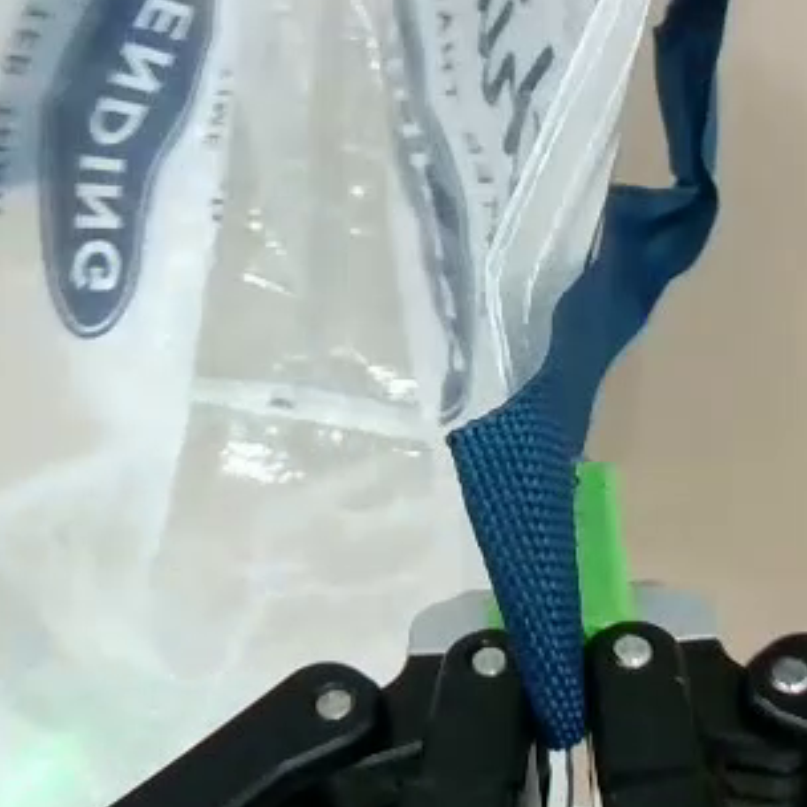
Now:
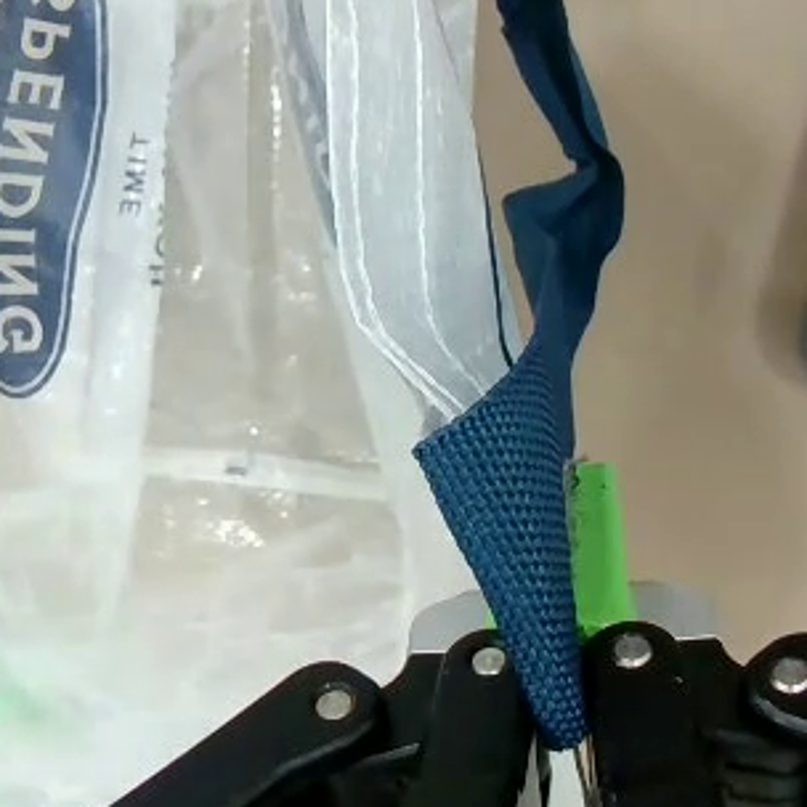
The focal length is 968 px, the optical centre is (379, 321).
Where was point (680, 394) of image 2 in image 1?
[717, 413]
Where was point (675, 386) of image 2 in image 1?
[712, 405]
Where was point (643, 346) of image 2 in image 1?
[679, 368]
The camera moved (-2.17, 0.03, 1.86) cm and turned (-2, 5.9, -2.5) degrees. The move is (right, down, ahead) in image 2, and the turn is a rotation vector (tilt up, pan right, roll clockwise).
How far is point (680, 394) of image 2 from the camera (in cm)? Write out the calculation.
Match in image 1: (717, 413)
Lens distortion: too large to triangulate
Estimated depth ≈ 35.0 cm
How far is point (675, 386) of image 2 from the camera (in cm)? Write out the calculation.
Match in image 1: (712, 405)
Lens distortion: too large to triangulate
Estimated depth ≈ 35.0 cm
